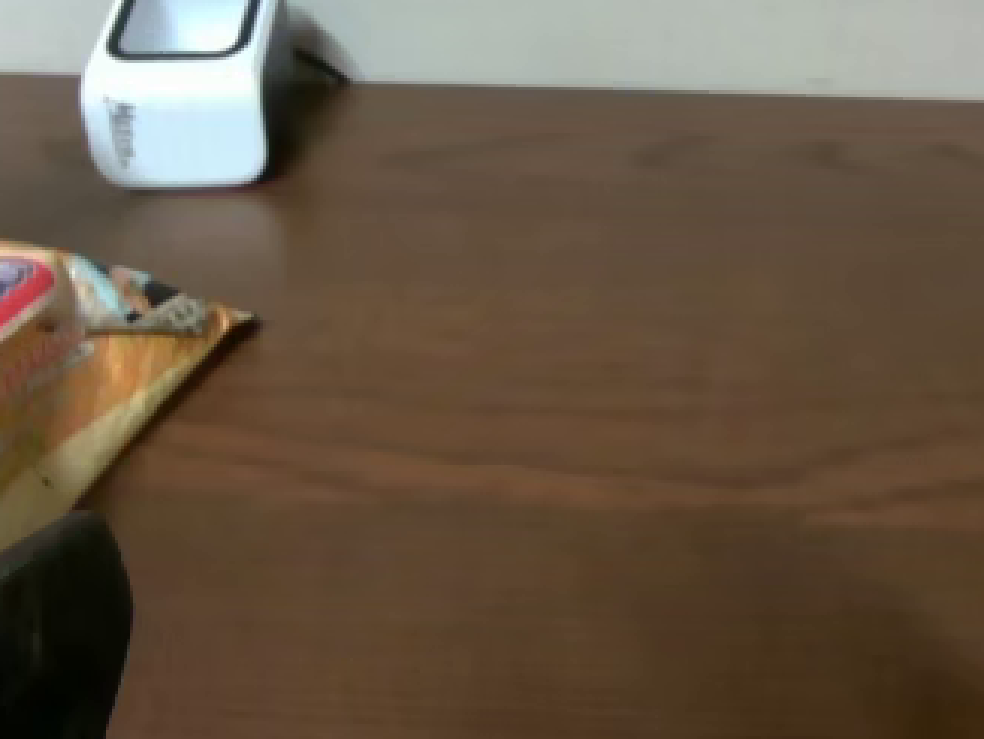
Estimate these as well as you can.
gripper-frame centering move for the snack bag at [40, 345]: left by 0.180 m / down by 0.090 m
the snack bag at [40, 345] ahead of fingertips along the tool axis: 0.192 m
